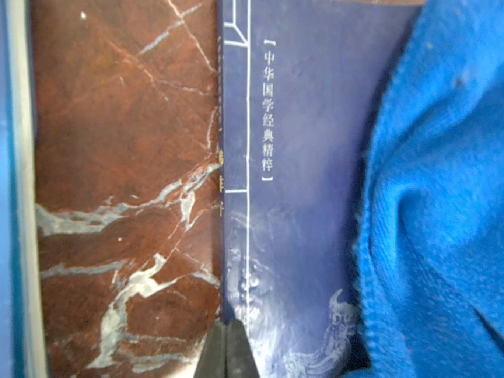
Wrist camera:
How far does the blue terry cloth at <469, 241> sit from the gripper fingertips? Measure in millimetres. Number only.
102
What forward distance along the tool axis separates the fingertips from the book at <310, 52>? Measure in millimetres. Number only.
52
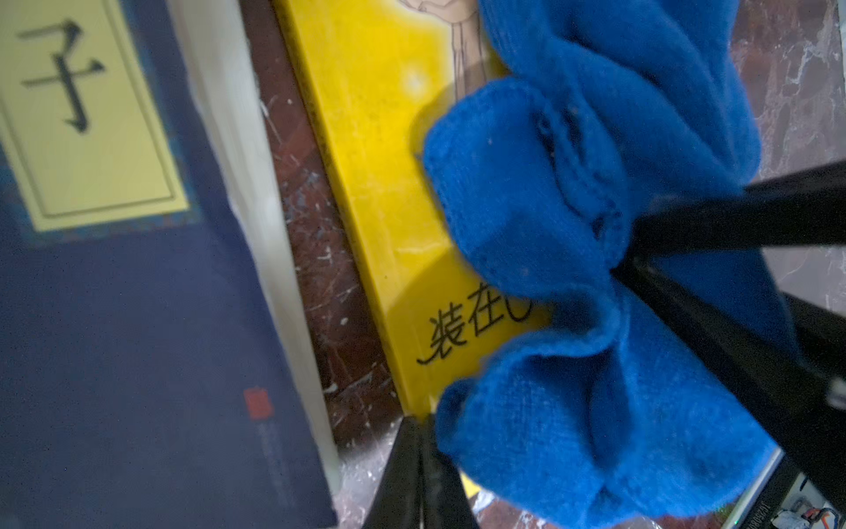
How far does the yellow book at <389, 59> sit from the gripper fingertips? Measure in millimetres. Number only.
104
What forward distance along the tool axis separates the fingertips from the cloth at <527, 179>? Measure in millimetres. Number only.
32
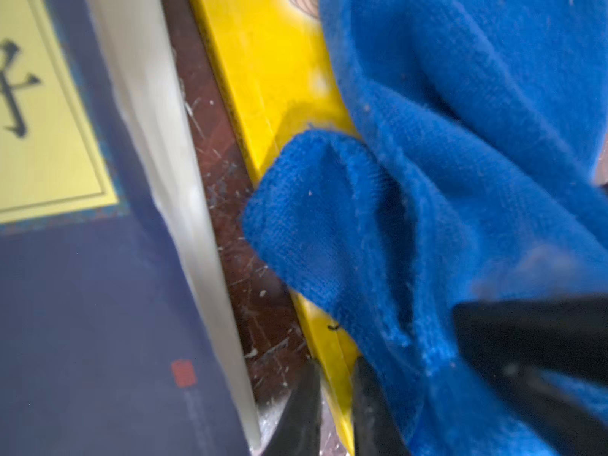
How far does the yellow book at <263, 37> sit from the gripper fingertips? Measure in millimetres. Number only.
108
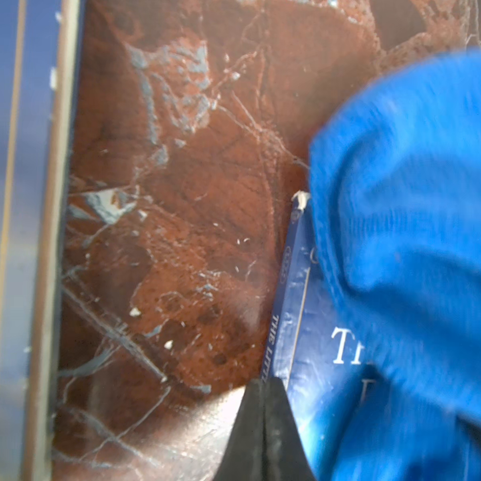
How far does the book at <313, 353> sit from the gripper fingertips? Measure in millimetres. Number only.
23
